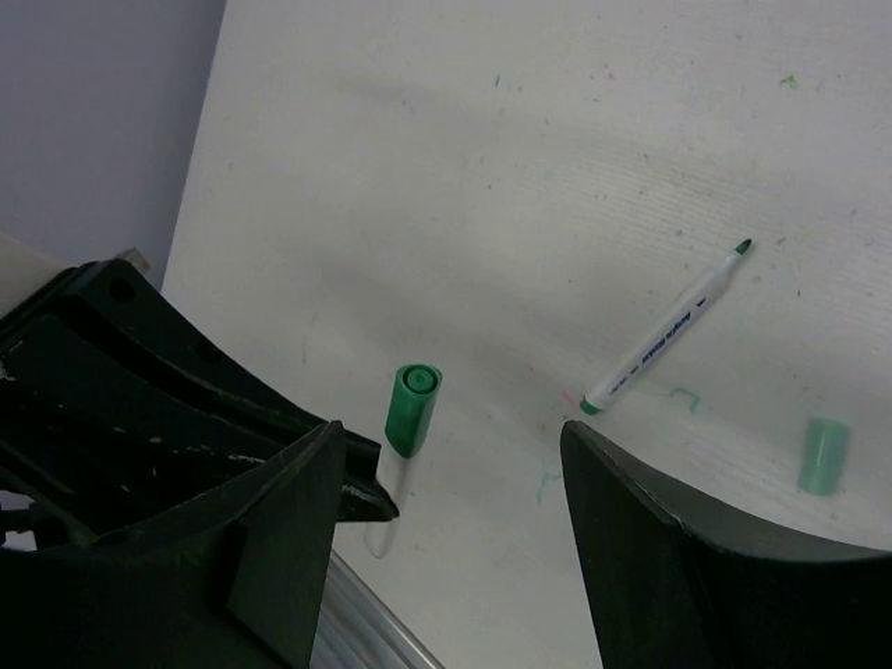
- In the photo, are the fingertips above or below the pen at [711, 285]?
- below
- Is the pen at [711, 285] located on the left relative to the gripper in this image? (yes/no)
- no
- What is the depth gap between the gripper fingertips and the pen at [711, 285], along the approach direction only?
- around 3.9 in
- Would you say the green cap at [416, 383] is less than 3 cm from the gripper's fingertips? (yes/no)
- yes
